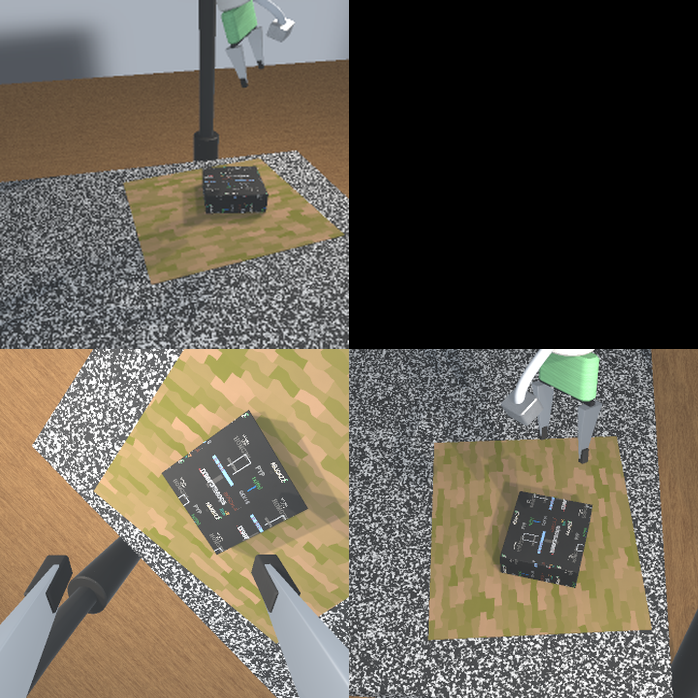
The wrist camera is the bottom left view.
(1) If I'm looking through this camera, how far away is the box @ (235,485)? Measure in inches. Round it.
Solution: 13
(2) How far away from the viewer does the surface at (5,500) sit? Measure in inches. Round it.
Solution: 55
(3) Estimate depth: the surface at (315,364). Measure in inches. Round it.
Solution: 12
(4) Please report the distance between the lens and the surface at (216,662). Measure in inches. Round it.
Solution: 57
